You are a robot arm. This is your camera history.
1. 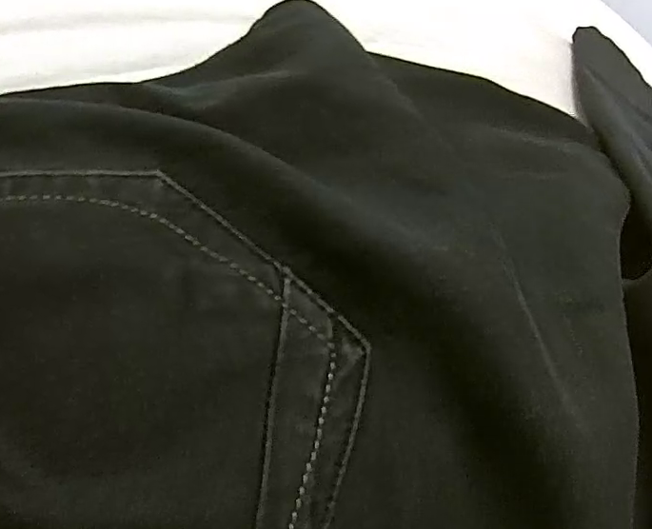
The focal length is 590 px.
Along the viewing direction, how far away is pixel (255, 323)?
137mm

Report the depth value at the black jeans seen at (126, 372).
116mm

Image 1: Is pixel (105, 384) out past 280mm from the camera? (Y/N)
N

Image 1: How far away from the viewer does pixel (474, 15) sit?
382mm

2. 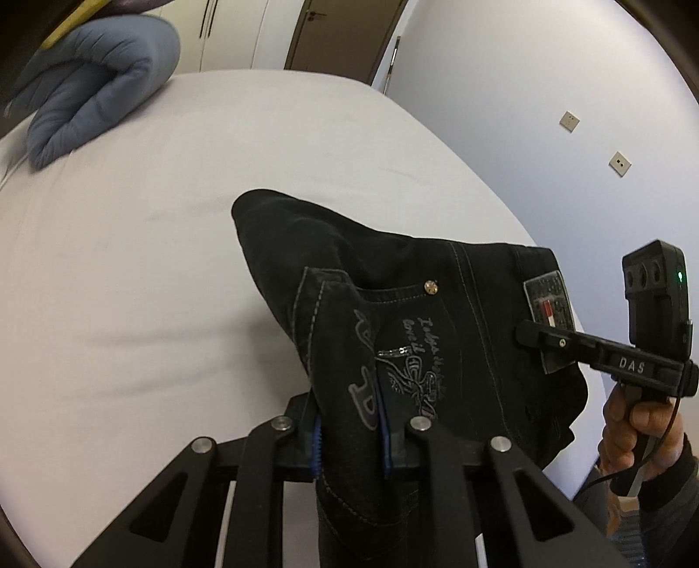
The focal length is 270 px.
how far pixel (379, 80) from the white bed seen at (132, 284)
3012mm

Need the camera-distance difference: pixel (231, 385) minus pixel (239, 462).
132mm

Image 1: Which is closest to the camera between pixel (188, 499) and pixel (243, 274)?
pixel (188, 499)

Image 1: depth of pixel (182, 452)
113mm

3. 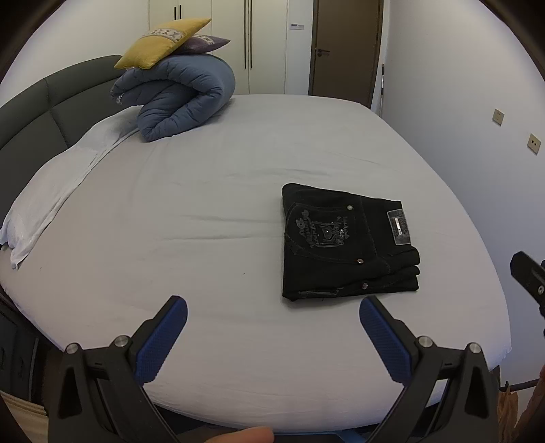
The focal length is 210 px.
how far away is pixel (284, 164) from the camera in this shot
575mm

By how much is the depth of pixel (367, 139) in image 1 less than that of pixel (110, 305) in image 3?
88mm

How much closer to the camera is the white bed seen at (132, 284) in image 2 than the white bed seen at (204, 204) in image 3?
241mm

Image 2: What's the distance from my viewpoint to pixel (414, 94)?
1760mm

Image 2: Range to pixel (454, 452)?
62mm

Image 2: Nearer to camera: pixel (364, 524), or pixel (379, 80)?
pixel (364, 524)

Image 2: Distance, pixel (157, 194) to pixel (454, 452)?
416mm

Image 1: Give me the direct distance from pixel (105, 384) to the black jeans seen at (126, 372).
5mm

